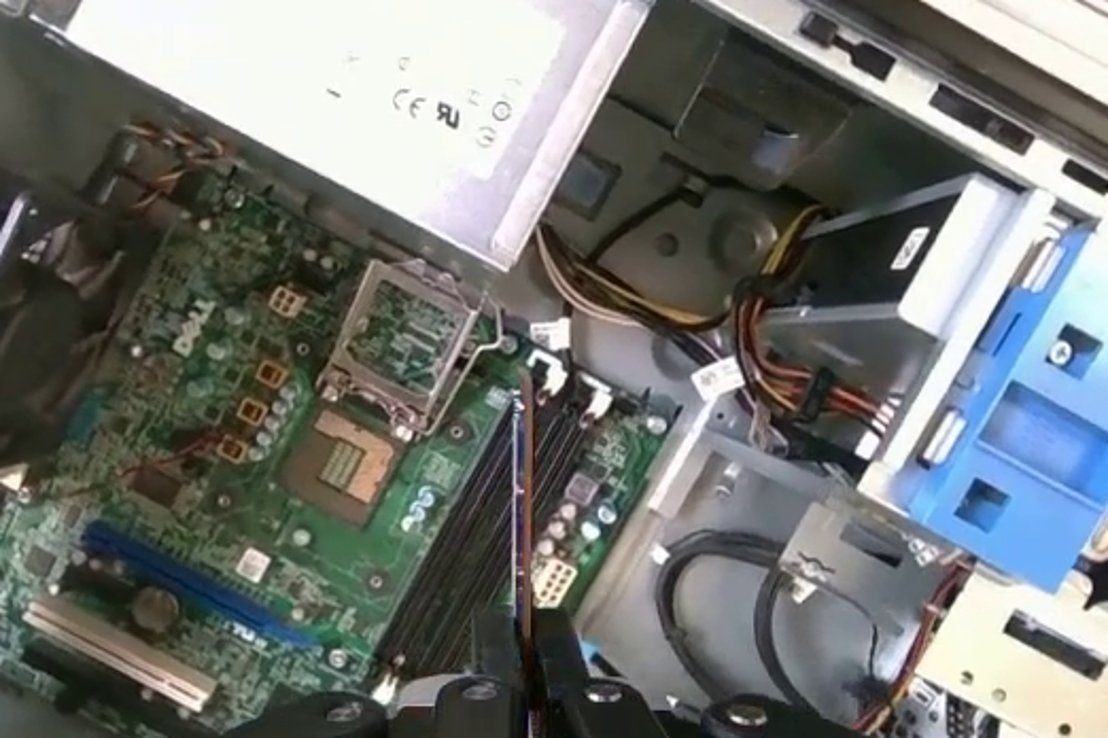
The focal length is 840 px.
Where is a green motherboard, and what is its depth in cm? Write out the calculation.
Location: (211, 450)
Edges: (157, 648), (366, 255)
Size in the image = √((366 - 157)² + (648 - 255)²) = 445 px
True size ≈ 19.6 cm
Depth = focal length × true size / size in the image = 840 × 19.6 / 445 = 37.0 cm
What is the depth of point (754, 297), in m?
0.309
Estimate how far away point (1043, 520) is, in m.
0.206
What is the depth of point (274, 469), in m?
0.363
